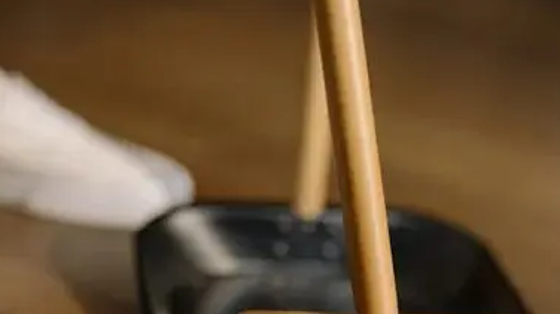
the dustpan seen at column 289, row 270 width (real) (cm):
26
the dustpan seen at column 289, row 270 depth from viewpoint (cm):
164
